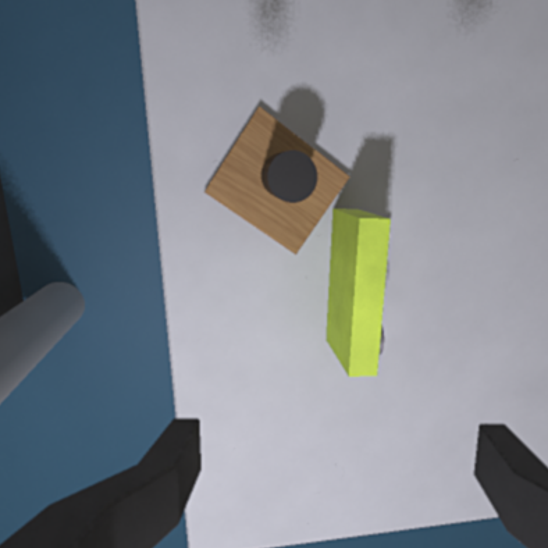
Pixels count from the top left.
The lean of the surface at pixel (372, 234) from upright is 90°.
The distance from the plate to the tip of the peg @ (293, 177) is 0.055 m.
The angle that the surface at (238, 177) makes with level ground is 0°.
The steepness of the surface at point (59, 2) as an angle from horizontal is 0°.
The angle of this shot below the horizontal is 77°.
